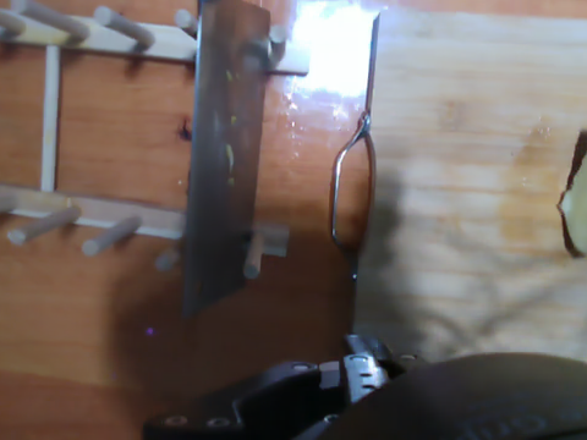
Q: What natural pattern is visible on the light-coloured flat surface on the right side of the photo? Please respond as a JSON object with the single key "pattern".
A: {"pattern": "wood grain"}
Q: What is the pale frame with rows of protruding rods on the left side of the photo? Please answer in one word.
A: Rack
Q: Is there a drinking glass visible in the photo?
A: No, there is no drinking glass visible in the photo.
Q: which one is more distant the wooden peg rack at (89, 220) or the knife at (221, 154)
A: the wooden peg rack
